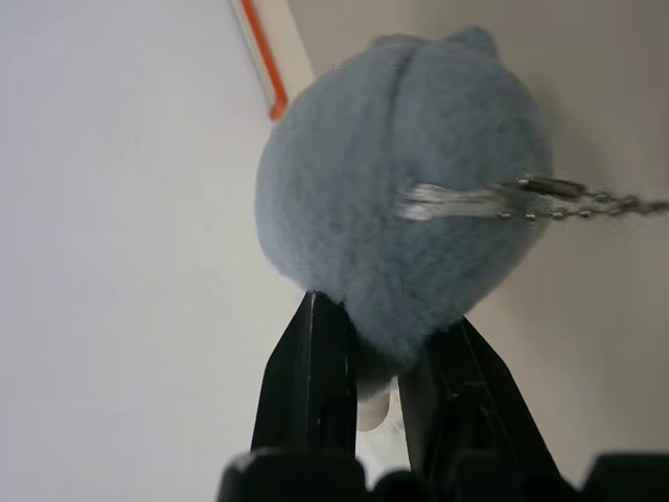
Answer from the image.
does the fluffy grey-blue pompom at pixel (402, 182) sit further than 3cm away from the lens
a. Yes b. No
a
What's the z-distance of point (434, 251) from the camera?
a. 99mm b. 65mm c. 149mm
b
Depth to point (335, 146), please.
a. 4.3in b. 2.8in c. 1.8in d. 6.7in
b
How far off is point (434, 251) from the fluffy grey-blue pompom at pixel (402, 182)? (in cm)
1.2cm
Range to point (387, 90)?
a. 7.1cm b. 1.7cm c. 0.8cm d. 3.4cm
a
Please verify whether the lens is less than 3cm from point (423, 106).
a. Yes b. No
b
